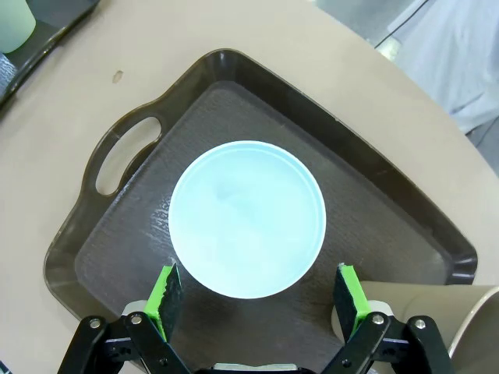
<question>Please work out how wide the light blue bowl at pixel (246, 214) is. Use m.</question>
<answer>Best guess: 0.111 m.</answer>
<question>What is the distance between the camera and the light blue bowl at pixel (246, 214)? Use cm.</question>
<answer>Its depth is about 19.6 cm.</answer>
